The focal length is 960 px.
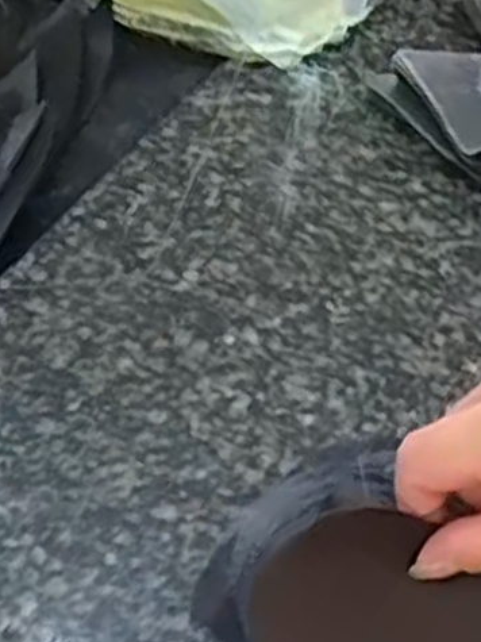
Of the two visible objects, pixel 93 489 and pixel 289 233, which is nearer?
pixel 93 489

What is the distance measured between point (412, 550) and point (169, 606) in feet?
0.29

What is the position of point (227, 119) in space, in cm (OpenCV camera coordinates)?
(-0.6, -9.6, 45.4)

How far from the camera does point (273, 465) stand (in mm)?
366

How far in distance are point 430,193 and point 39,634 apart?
242 millimetres

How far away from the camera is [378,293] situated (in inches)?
15.75

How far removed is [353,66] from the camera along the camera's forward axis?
1.534ft

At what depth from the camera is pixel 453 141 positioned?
1.328 feet

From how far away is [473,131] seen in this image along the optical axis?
403 millimetres

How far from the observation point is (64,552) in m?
0.35

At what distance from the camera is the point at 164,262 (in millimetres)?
415

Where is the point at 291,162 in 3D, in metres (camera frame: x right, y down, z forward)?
(0.024, -0.073, 0.439)

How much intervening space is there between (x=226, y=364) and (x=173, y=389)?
0.077 ft

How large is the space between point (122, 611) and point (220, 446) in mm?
70

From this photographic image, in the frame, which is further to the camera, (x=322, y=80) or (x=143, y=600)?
(x=322, y=80)

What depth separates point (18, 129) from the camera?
0.45 meters

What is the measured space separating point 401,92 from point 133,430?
0.619ft

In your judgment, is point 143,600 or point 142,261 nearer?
point 143,600

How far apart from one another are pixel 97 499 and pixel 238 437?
0.06 metres

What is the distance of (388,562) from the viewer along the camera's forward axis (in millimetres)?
326

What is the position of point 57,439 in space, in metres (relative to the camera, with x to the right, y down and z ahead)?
(-0.071, 0.046, 0.377)

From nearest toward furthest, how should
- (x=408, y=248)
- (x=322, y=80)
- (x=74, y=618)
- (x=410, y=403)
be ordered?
(x=74, y=618) → (x=410, y=403) → (x=408, y=248) → (x=322, y=80)

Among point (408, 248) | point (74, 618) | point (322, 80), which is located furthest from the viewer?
point (322, 80)
